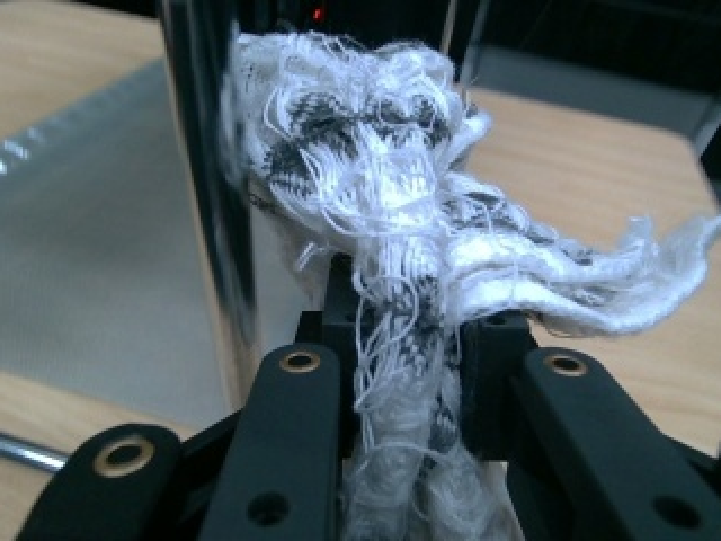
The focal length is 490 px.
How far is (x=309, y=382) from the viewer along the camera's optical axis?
69 millimetres

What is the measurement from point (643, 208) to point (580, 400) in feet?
1.152

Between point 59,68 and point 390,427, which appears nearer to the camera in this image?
point 390,427

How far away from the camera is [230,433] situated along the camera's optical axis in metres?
0.071

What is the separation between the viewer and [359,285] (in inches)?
3.38

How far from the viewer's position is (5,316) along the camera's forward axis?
22.7 cm

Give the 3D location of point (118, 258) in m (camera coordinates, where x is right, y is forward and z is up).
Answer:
(-0.131, 0.266, 0.007)

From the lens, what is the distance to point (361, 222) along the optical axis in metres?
0.086

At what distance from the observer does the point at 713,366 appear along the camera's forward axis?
24.4 centimetres

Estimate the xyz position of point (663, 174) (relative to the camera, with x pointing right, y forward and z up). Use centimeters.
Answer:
(25.4, 40.6, 8.0)

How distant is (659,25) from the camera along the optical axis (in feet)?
4.747

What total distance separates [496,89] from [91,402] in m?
1.649

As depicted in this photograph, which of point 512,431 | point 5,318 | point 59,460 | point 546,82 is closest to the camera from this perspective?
point 512,431

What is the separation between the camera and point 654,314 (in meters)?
0.093

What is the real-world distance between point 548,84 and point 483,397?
1.696m

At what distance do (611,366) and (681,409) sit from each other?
0.110 ft

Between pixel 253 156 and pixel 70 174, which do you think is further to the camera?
pixel 70 174

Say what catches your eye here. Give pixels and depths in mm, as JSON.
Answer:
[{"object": "frayed white cloth", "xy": [406, 204], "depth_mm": 87}]
